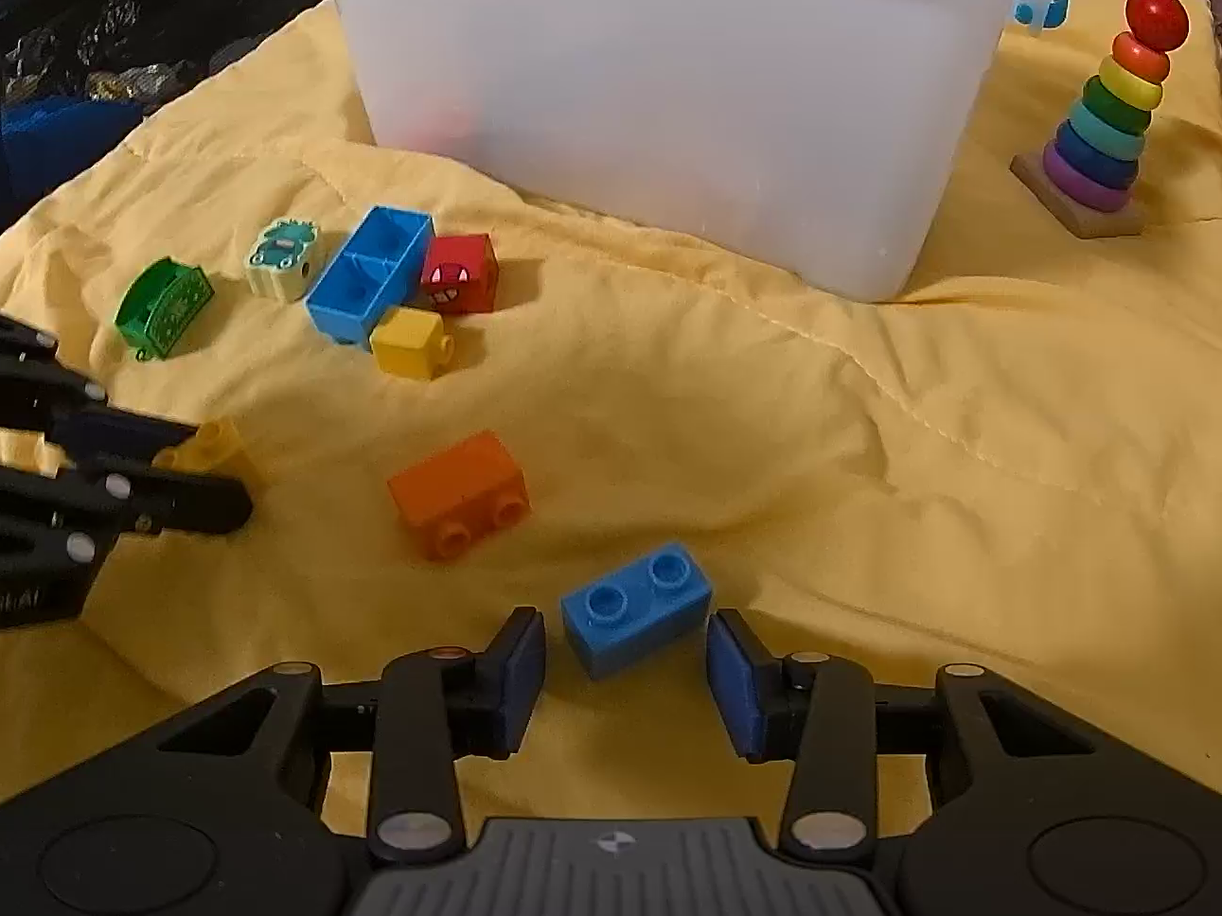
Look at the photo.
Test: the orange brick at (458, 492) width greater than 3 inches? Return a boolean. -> False
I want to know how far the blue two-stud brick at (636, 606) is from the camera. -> The blue two-stud brick at (636, 606) appears at a camera distance of 5.9 inches.
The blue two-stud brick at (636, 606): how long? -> Tip to tip, the blue two-stud brick at (636, 606) measures about 1.3 inches.
